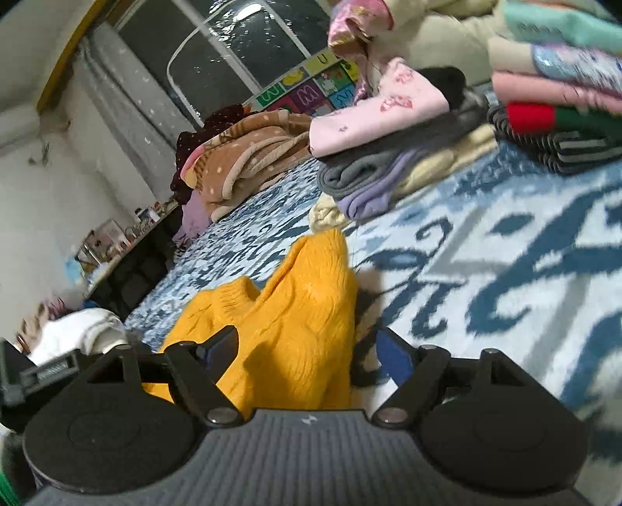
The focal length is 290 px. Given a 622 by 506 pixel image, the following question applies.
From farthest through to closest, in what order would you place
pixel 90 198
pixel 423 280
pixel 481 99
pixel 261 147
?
pixel 90 198 → pixel 261 147 → pixel 481 99 → pixel 423 280

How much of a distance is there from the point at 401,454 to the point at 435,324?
0.469 ft

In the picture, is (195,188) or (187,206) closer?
(195,188)

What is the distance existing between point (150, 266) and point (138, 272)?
121mm

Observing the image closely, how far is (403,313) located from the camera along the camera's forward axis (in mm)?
197

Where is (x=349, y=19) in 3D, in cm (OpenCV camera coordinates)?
(9.5, -54.4, 47.6)

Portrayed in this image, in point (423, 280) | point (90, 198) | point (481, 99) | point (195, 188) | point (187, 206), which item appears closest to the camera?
point (423, 280)

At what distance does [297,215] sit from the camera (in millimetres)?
526

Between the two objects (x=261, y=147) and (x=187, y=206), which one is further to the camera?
(x=187, y=206)

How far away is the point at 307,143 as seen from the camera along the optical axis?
3.449 feet

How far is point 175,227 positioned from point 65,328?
1.492 metres

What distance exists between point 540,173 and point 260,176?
0.996 m

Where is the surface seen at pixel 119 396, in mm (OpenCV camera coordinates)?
(-45, 32, 53)

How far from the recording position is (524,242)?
0.538ft

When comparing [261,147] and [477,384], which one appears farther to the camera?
[261,147]

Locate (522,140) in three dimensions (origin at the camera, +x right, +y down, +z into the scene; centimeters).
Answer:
(22.9, -12.9, 22.5)

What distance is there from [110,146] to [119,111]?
359 mm

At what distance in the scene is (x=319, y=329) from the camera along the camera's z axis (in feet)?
0.524

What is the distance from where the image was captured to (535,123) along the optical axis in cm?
17.8

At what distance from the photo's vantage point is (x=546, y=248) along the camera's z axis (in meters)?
0.146

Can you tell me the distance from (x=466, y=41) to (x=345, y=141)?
504 mm

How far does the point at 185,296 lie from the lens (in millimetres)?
607

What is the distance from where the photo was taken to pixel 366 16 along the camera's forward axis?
453 mm
